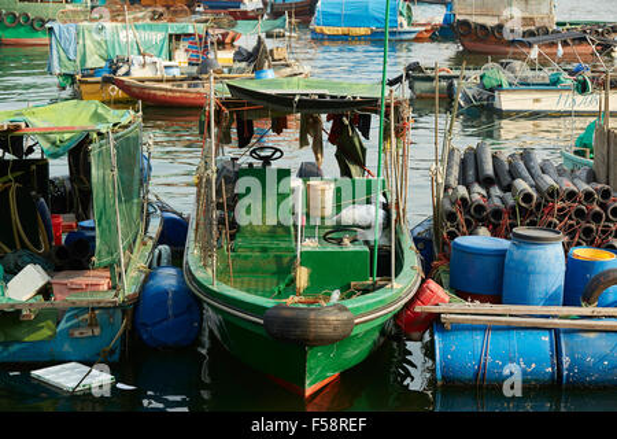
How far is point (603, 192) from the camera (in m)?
12.367
